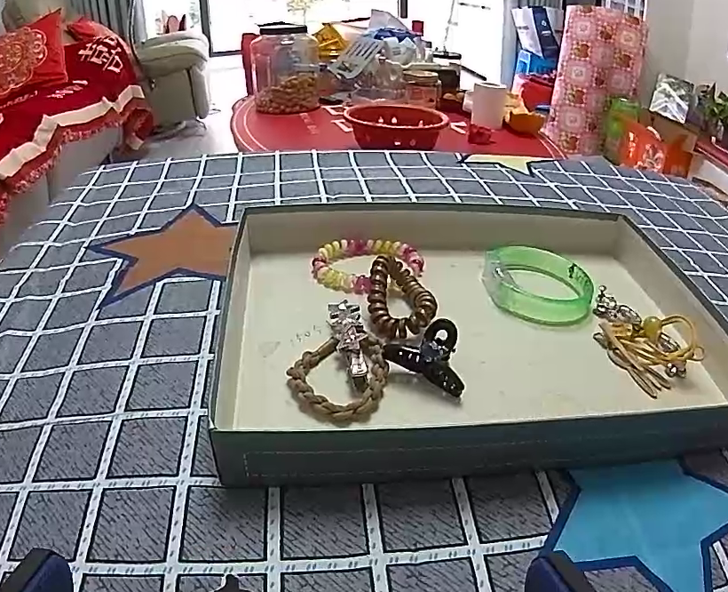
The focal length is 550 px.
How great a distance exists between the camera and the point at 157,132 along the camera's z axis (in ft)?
8.020

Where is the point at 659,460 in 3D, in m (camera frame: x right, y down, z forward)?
(0.148, 0.073, 0.234)

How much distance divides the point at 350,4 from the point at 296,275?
465.4 cm

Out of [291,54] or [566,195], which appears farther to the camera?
[291,54]

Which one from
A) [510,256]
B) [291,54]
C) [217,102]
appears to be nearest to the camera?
[510,256]

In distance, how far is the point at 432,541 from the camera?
0.643 ft

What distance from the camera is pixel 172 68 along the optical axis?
229.2cm

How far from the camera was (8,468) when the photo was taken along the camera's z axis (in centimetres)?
21.3

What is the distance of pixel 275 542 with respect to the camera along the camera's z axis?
192mm

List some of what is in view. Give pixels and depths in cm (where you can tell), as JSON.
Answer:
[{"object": "green bangle", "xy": [540, 284]}, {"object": "brown coil tie", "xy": [399, 294]}, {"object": "braided brown band", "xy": [331, 389]}, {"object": "pastel bead bracelet", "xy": [362, 247]}, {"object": "silver clip", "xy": [351, 337], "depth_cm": 28.0}, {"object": "shallow grey-green box", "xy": [471, 452], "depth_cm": 21.2}]

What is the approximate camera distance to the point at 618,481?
224 millimetres

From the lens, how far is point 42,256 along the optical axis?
0.391m

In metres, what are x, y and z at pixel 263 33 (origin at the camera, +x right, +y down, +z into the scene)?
(-0.249, -0.727, 1.362)

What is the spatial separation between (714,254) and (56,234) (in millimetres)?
599

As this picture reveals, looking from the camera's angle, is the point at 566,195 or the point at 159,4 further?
the point at 159,4

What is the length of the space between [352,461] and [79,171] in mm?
1777

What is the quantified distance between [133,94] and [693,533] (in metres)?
2.367

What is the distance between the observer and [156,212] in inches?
17.88
